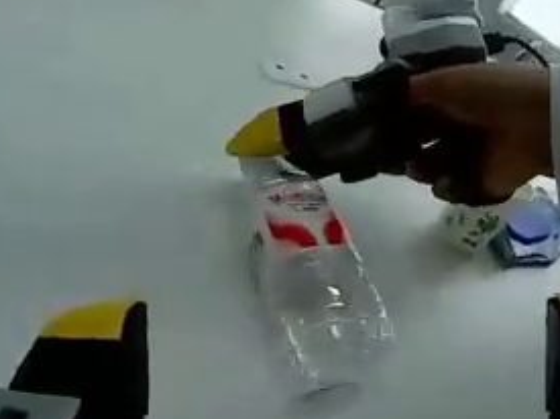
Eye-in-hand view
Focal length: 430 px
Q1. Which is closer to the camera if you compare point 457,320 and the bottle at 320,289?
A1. The bottle at 320,289

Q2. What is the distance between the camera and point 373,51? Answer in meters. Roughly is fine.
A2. ~0.76 meters

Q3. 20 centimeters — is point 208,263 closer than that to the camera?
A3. No

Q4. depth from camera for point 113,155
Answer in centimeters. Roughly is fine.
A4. ~29 centimeters

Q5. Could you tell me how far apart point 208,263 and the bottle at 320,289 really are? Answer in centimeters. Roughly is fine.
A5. ~8 centimeters

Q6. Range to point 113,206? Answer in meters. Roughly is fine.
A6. ~0.26 meters

